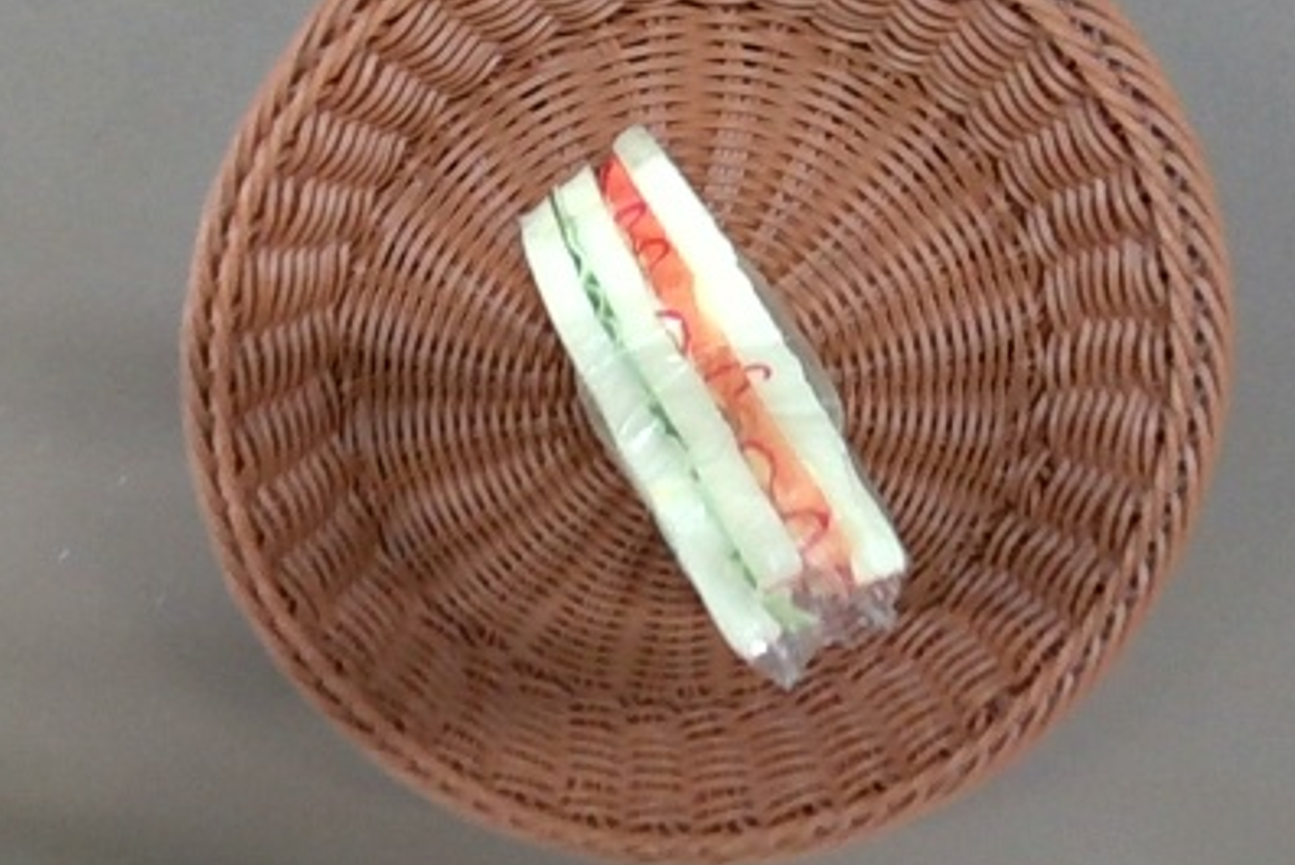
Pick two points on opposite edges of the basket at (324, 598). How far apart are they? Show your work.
Physical size ≈ 28.7 cm
Opposite edges: (184, 347), (1231, 347)
Apparent size = 1231 - 184 = 1047 px
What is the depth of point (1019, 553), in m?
0.398
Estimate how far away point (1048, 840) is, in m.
0.464
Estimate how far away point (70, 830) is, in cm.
48.3
